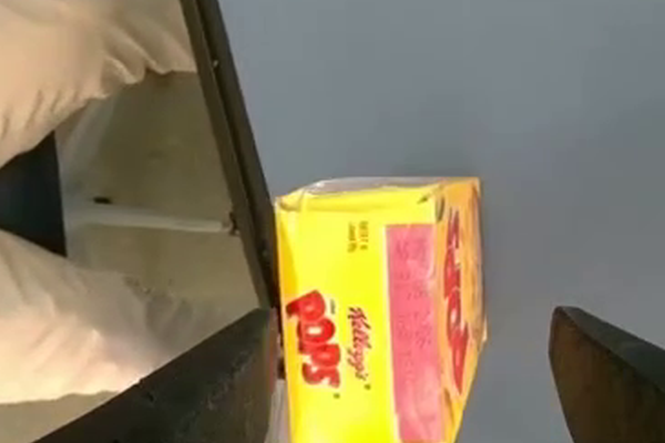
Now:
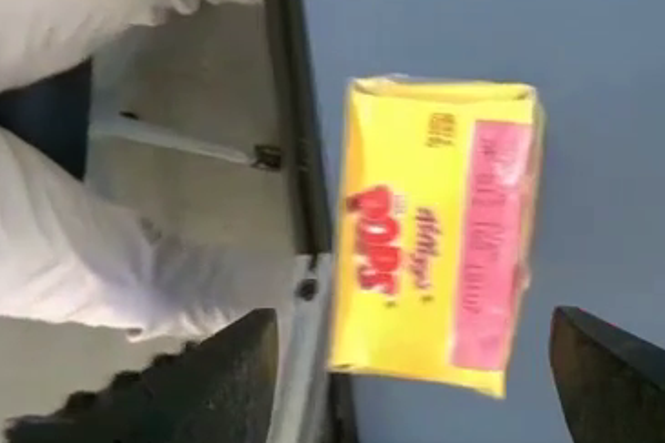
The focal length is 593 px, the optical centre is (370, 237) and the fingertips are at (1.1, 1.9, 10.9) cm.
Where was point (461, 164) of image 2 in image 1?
[380, 265]
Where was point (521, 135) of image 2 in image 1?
[428, 234]
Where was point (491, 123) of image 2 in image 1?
[399, 226]
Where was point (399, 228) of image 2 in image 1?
[335, 327]
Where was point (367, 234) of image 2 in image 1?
[307, 335]
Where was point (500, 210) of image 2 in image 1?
[419, 301]
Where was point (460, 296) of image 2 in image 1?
[396, 380]
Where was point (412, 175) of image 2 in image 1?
[339, 279]
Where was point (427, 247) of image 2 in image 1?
[360, 341]
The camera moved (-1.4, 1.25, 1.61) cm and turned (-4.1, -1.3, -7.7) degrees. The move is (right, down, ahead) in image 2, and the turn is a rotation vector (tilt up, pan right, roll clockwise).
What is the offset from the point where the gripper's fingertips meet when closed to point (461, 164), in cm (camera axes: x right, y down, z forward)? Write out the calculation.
Same point in image 1: (380, 265)
Lens distortion: small
With the camera's turn undone = (380, 265) rotated by (4.1, 1.3, 7.7) degrees = (392, 225)
Shift in x = 392 - 461 = -69 px
Pixels from centre = 392 - 370 = 22 px
Depth = (focal length · move right - pixels from centre · move ahead) / shift = (593 · (-1.4) - 22 · 1.61) / (-69) = (-830.2 - 35.42) / (-69) = -865.62 / (-69) = 12.5 cm
Right of the camera = (x - centre x) · depth / focal length = (461 - 370) · 12.5 / 593 = 1.9 cm
Down from the camera = (y - centre y) · depth / focal length = (164 - 237) · 12.5 / 593 = -1.5 cm
Offset = (right, down, depth) - fingertips = (1.9, -1.5, 12.5) - (1.1, 1.9, 10.9) = (0.8, -3.4, 1.6) cm
Between the fingers? no
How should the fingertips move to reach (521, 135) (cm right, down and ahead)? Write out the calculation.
Same point in image 1: (428, 234)
Lens distortion: small
With the camera's turn undone = (428, 234) rotated by (4.1, 1.3, 7.7) degrees = (444, 200)
Shift in x = 444 - 521 = -77 px
Pixels from centre = 444 - 370 = 74 px
Depth = (focal length · move right - pixels from centre · move ahead) / shift = (593 · (-1.4) - 74 · 1.61) / (-77) = (-830.2 - 119.14) / (-77) = -949.34 / (-77) = 12.3 cm
Right of the camera = (x - centre x) · depth / focal length = (521 - 370) · 12.3 / 593 = 3.1 cm
Down from the camera = (y - centre y) · depth / focal length = (135 - 237) · 12.3 / 593 = -2.1 cm
Offset = (right, down, depth) - fingertips = (3.1, -2.1, 12.3) - (1.1, 1.9, 10.9) = (2.0, -4.0, 1.4) cm
Between the fingers? no
